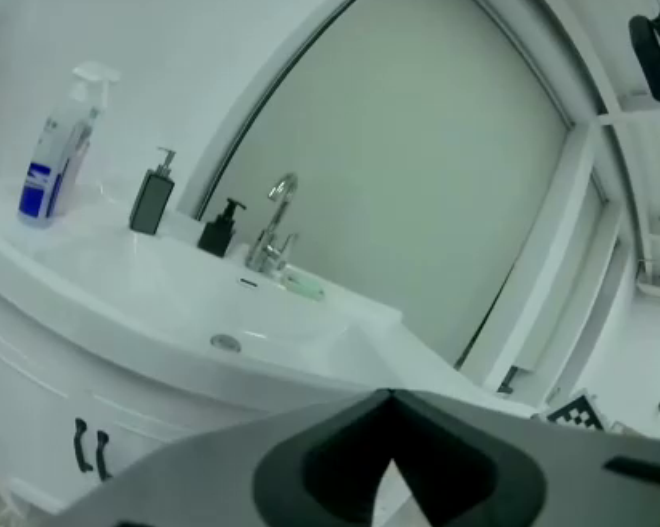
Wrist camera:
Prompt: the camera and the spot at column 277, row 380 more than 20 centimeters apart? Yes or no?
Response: Yes

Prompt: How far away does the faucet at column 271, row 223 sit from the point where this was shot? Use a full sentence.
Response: Looking through the camera, the faucet at column 271, row 223 is about 63 centimeters away.

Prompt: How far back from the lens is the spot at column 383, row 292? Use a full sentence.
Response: The camera sees the spot at column 383, row 292 at a depth of 105 centimeters.

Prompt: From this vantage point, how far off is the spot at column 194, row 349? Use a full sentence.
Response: From the viewpoint of this photo, the spot at column 194, row 349 is 22 centimeters away.

